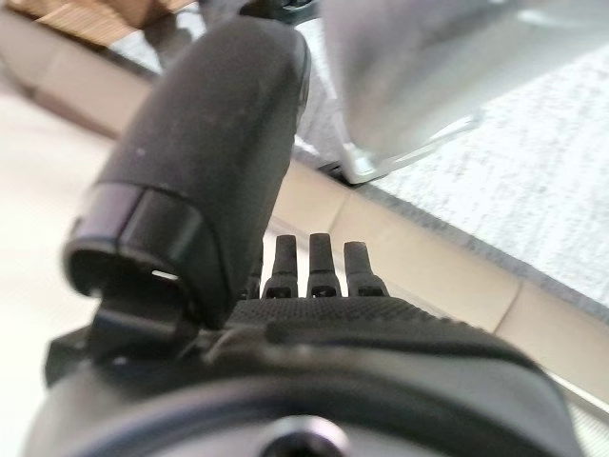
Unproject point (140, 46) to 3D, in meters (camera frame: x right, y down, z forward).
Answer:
(-0.298, -0.382, 0.613)

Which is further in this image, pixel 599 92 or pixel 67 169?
pixel 599 92

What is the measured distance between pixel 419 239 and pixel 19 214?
0.428 meters

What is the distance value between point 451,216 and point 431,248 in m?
0.229

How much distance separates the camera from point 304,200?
40.3cm

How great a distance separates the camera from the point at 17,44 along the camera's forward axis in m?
0.450

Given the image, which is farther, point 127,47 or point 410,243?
point 127,47

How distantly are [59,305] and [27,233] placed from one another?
69mm

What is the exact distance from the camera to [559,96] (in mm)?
509

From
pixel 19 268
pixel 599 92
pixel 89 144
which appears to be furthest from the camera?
pixel 599 92

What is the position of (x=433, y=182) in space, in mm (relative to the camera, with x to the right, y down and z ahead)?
(295, -86, 560)

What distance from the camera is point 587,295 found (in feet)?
1.839

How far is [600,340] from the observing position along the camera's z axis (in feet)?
1.170

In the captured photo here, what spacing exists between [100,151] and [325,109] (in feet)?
1.346

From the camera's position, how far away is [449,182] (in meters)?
0.557

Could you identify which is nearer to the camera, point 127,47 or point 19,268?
point 19,268

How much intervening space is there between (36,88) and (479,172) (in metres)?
0.750

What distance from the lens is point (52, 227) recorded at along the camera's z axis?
0.232 meters

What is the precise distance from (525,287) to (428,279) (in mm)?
125

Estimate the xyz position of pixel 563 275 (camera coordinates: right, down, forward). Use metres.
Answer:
(0.553, 0.096, 0.560)

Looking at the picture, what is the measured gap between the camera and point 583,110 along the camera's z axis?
0.507m

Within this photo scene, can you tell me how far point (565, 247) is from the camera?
55.2cm

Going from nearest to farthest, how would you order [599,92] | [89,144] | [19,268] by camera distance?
[19,268], [89,144], [599,92]
